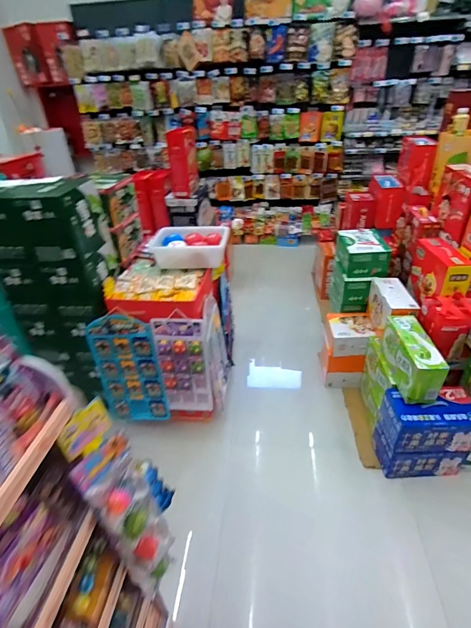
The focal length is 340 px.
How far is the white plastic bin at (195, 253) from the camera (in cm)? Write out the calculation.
Edges: (148, 246), (227, 246)
Actual span ~ 39.6 cm
Apparent span = 227 - 148 = 79 px
Depth = focal length * actual span / apparent span = 340 * 39.6 / 79 = 170.4 cm
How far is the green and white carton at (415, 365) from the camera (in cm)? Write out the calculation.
Edges: (387, 319), (436, 399)
Actual span ~ 40.0 cm
Apparent span = sqrt((436 - 387)**2 + (399 - 319)**2) = 94 px
Depth = focal length * actual span / apparent span = 340 * 40.0 / 94 = 144.7 cm
